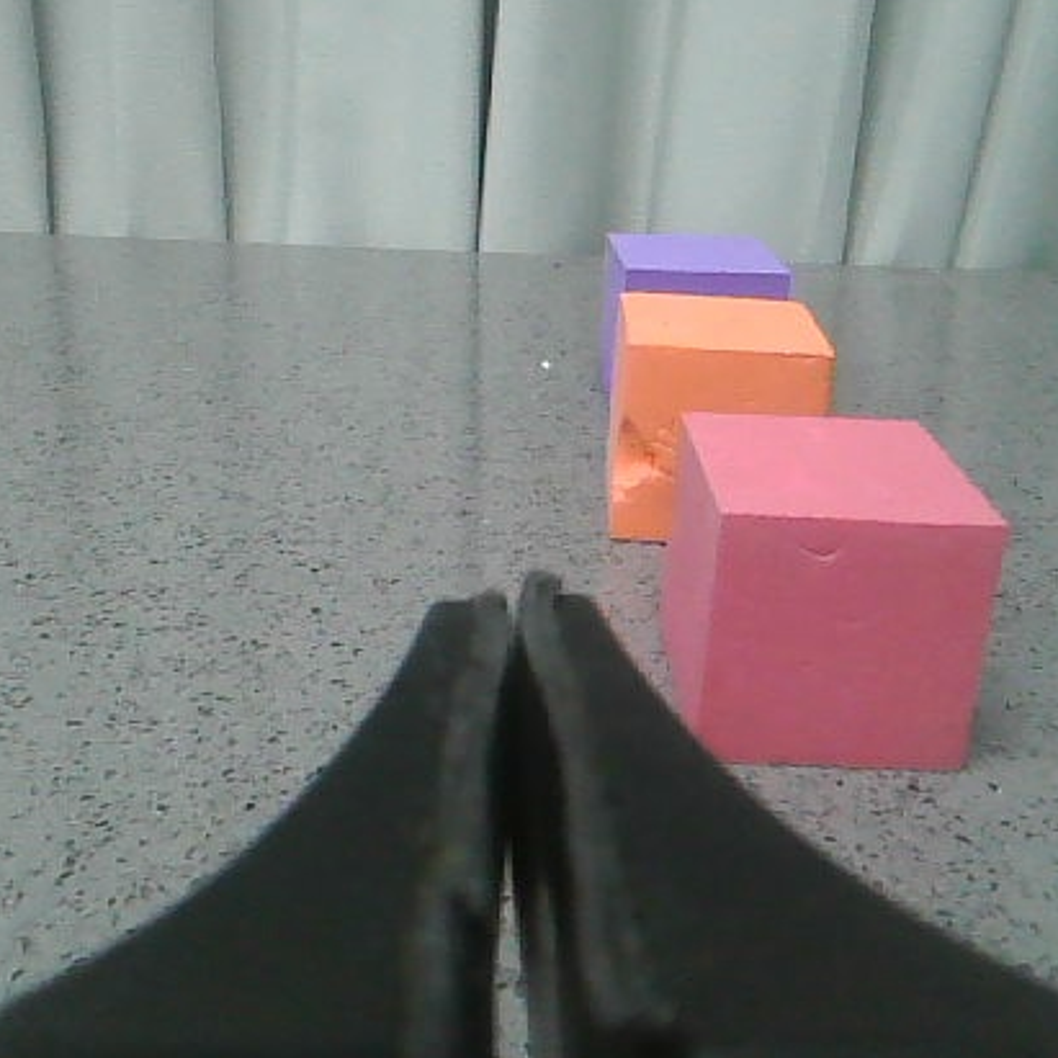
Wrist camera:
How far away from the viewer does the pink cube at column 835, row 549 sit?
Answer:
26.0 cm
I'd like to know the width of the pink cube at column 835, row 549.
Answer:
7.7 cm
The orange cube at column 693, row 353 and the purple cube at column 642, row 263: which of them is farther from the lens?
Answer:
The purple cube
